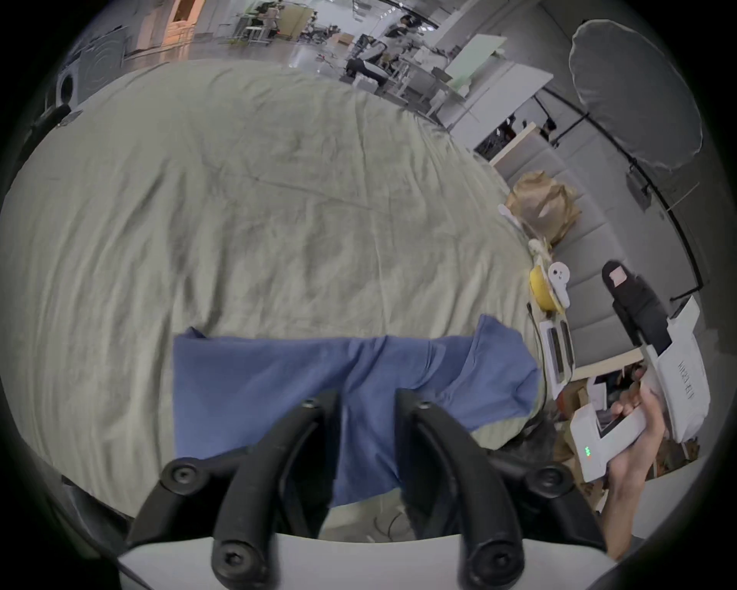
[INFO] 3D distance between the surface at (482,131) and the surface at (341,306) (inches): 120.8
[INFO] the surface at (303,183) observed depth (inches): 10.0
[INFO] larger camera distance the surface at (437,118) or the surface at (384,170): surface at (437,118)
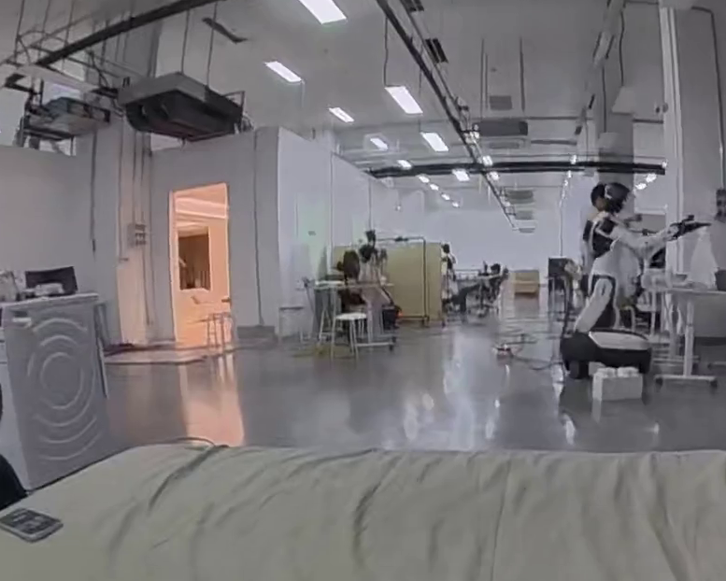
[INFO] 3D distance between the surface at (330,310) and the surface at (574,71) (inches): 192.6
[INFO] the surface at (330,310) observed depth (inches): 259.5
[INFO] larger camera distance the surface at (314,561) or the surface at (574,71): surface at (574,71)
